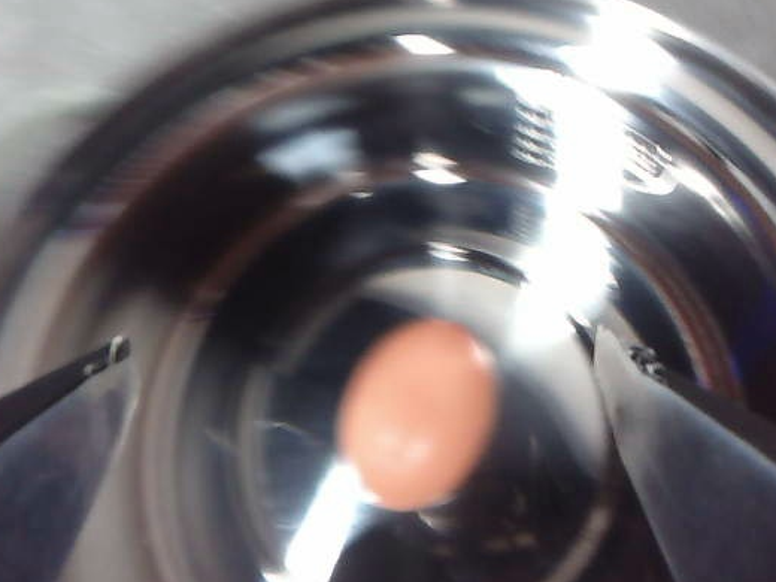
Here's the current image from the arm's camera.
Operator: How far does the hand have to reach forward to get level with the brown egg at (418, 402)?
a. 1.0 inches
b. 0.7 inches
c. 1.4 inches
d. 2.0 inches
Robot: d
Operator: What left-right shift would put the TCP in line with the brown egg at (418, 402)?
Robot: right 0.5 inches
